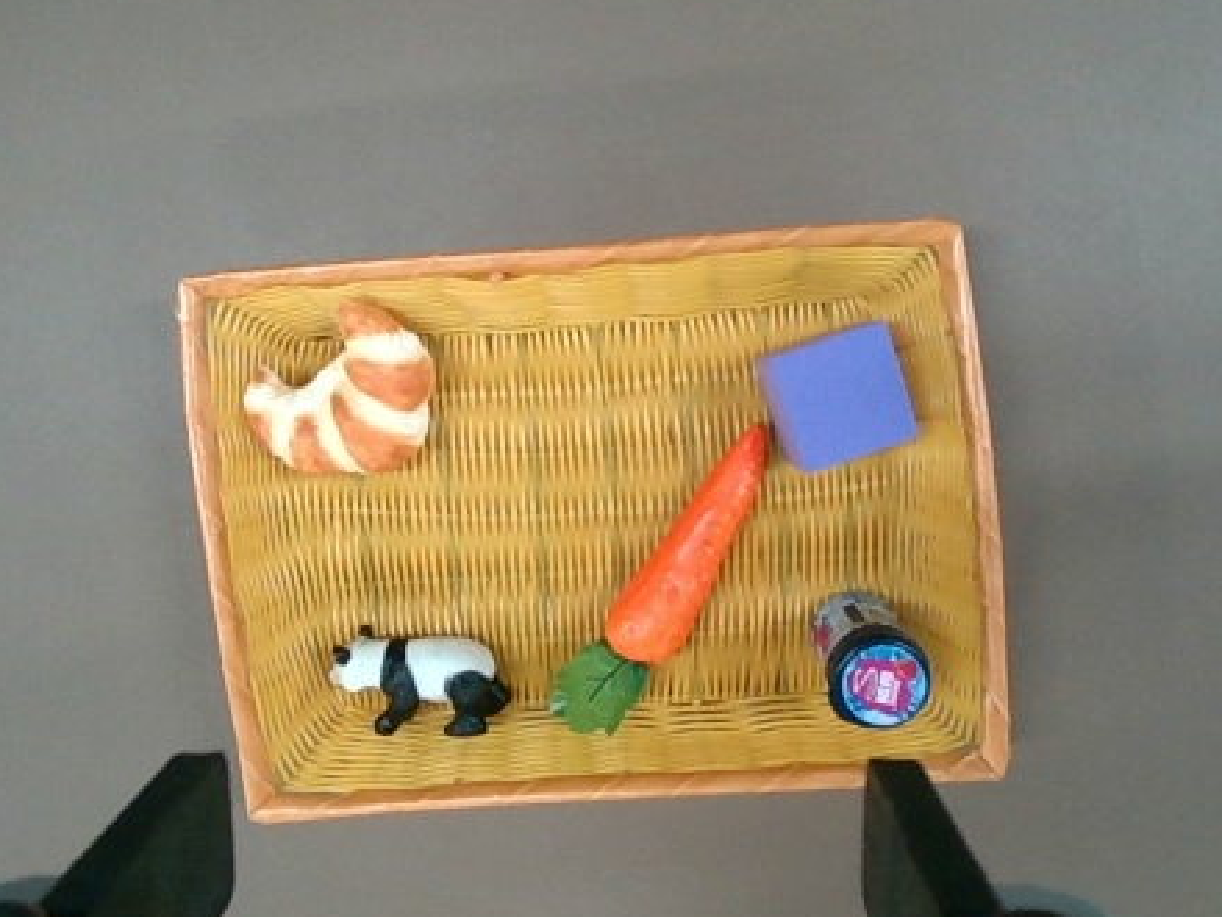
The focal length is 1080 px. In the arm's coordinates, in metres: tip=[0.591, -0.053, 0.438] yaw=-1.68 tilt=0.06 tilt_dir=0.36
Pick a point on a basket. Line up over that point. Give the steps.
Basket: at (595, 362)
Where the gripper would land: (620, 500)
Offset right in the image ≈ -0.012 m
Offset up in the image ≈ 0.077 m
Image right, in the arm's axes = (cos(yaw), sin(yaw)) = (cos(-1.68), sin(-1.68)) = (-0.109, -0.994)
Image up, in the arm's axes = (-sin(yaw), cos(yaw)) = (0.994, -0.109)
Move = offset right × image right + offset up × image up = -0.012 × (-0.109, -0.994) + 0.077 × (0.994, -0.109) = (0.078, 0.004) m
New position = tip + move = (0.591, -0.053) + (0.078, 0.004) = (0.669, -0.049) m
Length of the move = √(0.078² + 0.004²) = 0.078 m
Lined up already (within 0.02 m)? 0.078 ≥ 0.02, so no
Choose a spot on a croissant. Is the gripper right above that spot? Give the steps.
Croissant: at (362, 415)
Where the gripper would land: (620, 500)
Offset right in the image ≈ -0.131 m
Offset up in the image ≈ 0.051 m
Image right, in the arm's axes = (cos(yaw), sin(yaw)) = (cos(-1.68), sin(-1.68)) = (-0.109, -0.994)
Image up, in the arm's axes = (-sin(yaw), cos(yaw)) = (0.994, -0.109)
Move = offset right × image right + offset up × image up = -0.131 × (-0.109, -0.994) + 0.051 × (0.994, -0.109) = (0.065, 0.125) m
New position = tip + move = (0.591, -0.053) + (0.065, 0.125) = (0.656, 0.072) m
Length of the move = √(0.065² + 0.125²) = 0.141 m
Lined up (within 0.02 m)? 0.141 ≥ 0.02, so no
